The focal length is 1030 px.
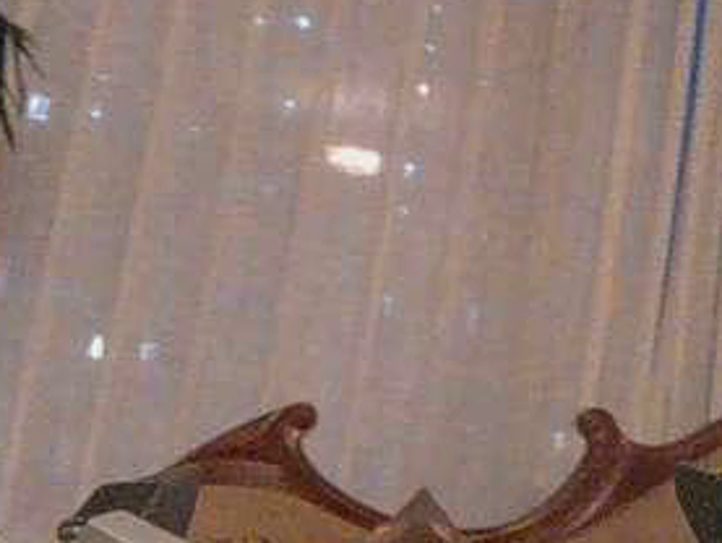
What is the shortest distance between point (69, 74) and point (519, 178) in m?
1.16

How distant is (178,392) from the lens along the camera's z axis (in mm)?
2537

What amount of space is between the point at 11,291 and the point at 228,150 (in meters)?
0.63

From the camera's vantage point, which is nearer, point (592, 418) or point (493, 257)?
point (592, 418)

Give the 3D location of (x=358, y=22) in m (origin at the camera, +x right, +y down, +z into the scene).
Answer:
(-0.006, -0.635, 2.610)

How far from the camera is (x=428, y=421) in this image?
8.430 ft

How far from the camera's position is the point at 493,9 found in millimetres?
2632

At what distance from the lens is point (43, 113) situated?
2.56 metres

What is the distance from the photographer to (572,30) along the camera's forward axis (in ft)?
8.66

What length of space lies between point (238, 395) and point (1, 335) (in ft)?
1.94

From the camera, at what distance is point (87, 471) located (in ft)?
8.15

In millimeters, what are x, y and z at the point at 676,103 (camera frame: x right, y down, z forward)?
(823, -439, 2652)

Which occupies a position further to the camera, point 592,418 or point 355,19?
point 355,19

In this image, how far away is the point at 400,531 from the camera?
165.7 centimetres

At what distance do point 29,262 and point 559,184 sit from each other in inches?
52.47

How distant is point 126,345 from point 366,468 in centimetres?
66.2

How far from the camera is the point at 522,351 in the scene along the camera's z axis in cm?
258.9

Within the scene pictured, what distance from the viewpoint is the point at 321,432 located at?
2.54 meters

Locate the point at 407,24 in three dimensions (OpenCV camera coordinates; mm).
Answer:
(120, -631, 2616)

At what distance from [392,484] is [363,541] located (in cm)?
88.7

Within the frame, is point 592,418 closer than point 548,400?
Yes
